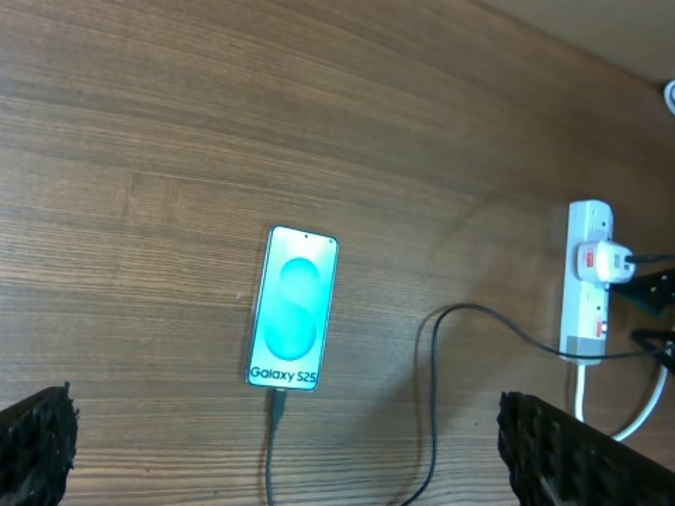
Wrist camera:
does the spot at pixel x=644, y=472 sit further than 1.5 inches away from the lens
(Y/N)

Y.

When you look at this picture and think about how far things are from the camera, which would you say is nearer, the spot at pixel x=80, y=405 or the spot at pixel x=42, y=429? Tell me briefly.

The spot at pixel x=42, y=429.

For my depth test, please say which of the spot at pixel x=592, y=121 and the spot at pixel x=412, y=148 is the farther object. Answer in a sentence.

That's the spot at pixel x=592, y=121.

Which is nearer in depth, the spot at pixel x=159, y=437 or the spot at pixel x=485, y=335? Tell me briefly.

The spot at pixel x=159, y=437, by the look of it.

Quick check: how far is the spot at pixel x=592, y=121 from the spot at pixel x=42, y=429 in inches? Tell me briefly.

Looks like 28.7 inches.

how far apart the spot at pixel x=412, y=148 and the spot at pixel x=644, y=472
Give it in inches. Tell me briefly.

About 18.1 inches apart.

